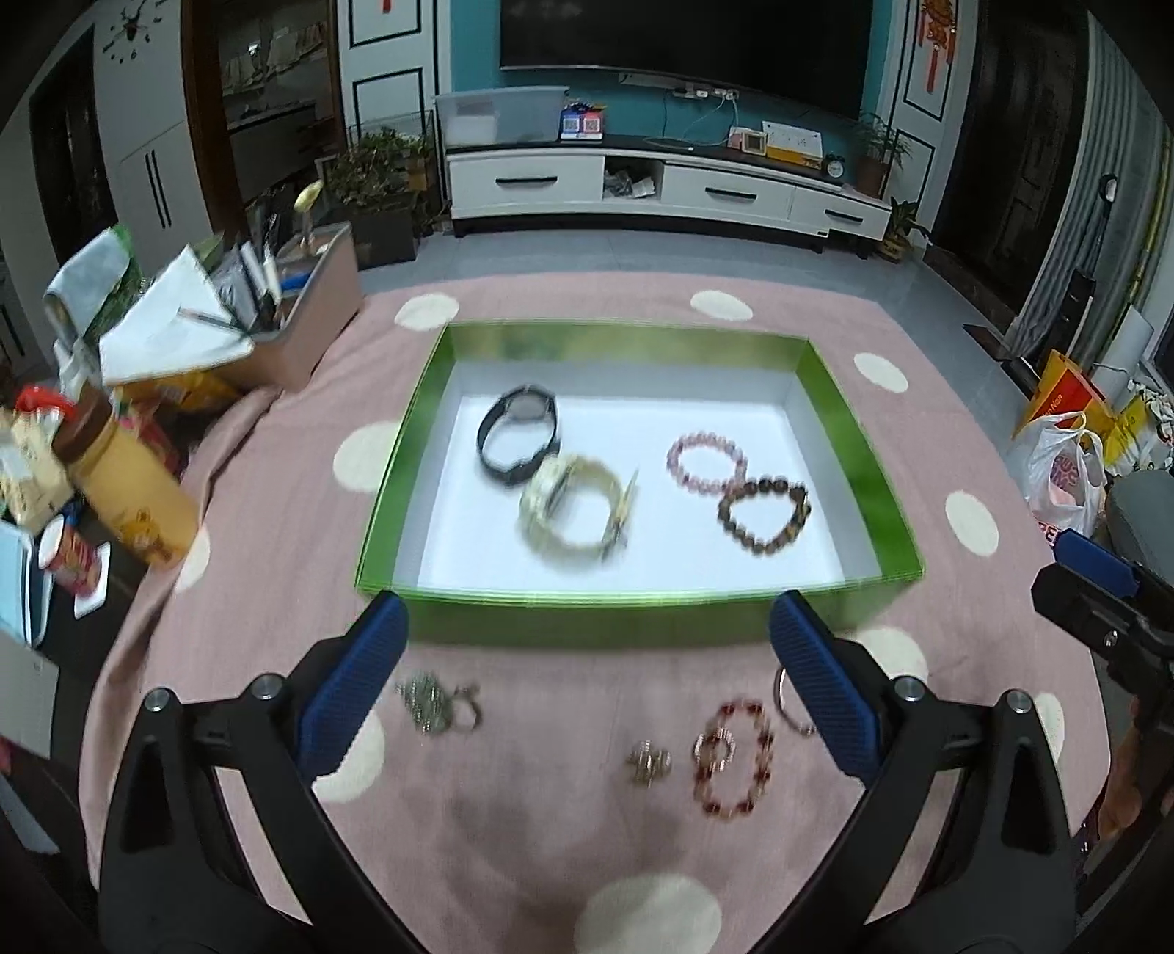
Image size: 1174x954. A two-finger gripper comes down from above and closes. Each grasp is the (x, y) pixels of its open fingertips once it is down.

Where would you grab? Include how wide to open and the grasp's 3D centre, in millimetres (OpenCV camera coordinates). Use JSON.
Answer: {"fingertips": [[507, 509], [647, 514]], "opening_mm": 86, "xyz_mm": [-6, 28, 274]}

